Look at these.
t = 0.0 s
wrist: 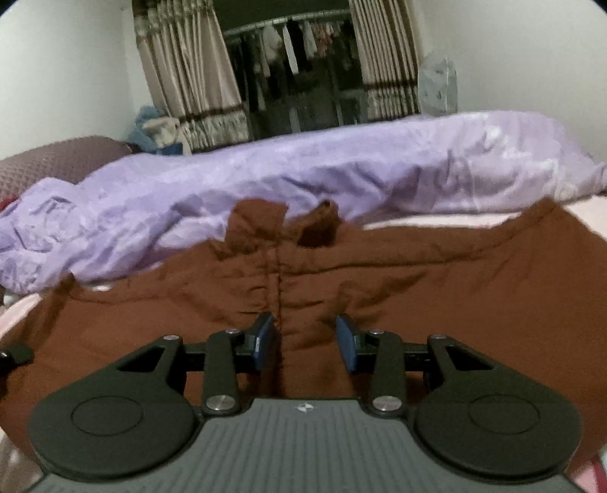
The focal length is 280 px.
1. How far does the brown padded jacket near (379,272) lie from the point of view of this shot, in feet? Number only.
0.6
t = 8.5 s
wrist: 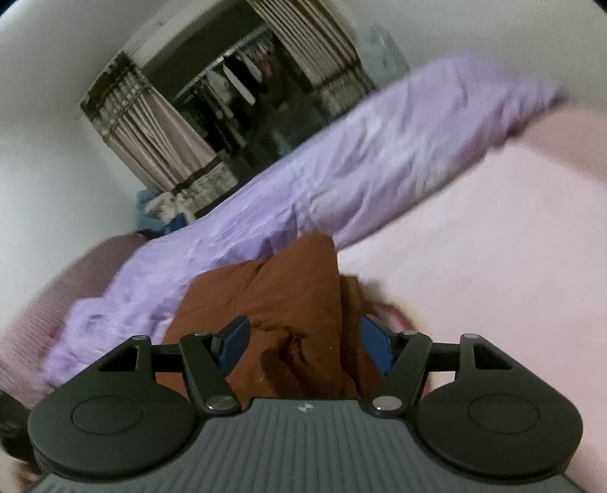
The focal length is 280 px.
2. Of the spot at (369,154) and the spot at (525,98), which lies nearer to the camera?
spot at (525,98)
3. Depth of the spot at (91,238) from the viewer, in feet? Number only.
6.4
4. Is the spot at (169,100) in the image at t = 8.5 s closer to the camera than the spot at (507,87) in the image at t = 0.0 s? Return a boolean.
False
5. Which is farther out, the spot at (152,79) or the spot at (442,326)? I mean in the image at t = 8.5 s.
spot at (152,79)
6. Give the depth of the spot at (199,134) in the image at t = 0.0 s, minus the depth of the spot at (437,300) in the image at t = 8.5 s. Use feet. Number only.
5.9
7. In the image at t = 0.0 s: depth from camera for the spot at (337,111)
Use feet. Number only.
10.3
